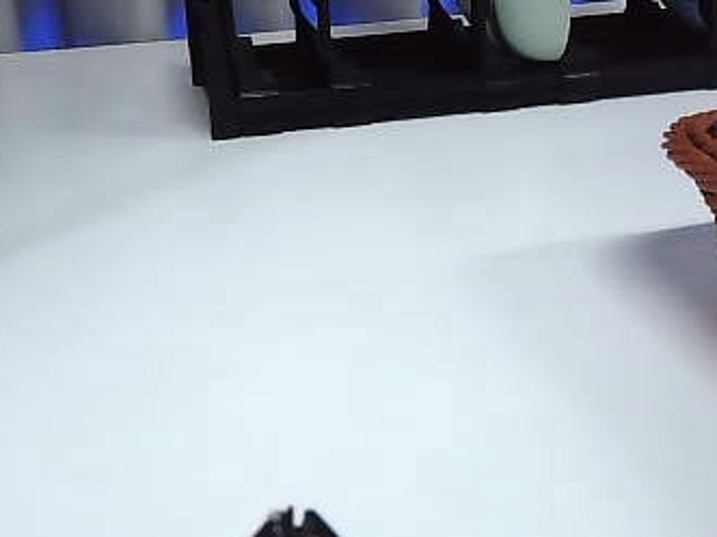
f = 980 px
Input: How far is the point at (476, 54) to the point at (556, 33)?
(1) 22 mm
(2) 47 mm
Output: (2)
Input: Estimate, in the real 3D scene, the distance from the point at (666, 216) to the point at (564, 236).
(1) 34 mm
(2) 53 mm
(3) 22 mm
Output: (2)
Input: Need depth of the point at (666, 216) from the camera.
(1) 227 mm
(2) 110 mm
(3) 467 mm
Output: (3)
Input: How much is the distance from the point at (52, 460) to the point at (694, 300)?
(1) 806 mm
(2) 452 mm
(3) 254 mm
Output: (3)
